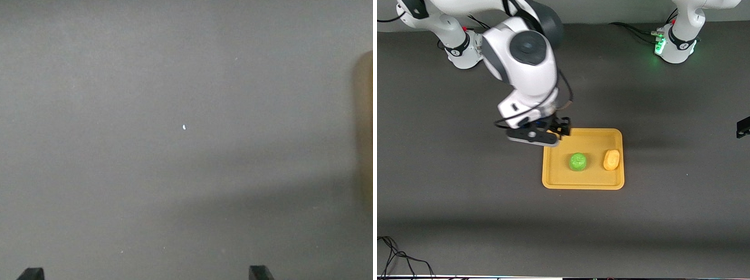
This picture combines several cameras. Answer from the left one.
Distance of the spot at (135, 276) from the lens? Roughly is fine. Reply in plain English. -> Approximately 21 inches.
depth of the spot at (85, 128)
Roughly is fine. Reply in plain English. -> The camera is 20 inches from the spot at (85, 128).
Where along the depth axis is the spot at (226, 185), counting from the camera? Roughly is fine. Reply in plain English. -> The depth is 21 inches.
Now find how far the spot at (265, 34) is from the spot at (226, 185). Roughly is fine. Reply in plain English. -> Close to 9 inches.
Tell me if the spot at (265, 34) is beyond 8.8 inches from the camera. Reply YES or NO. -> YES
